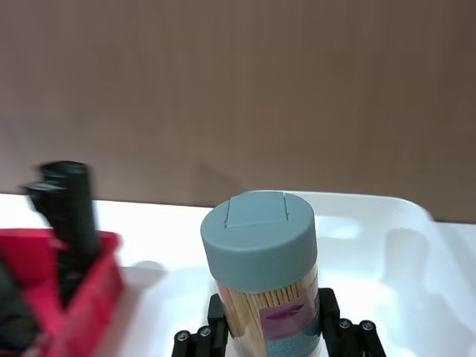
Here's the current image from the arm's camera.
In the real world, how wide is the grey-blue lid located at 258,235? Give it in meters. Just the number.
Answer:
0.042
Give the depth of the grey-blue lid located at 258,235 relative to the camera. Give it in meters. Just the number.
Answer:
0.118
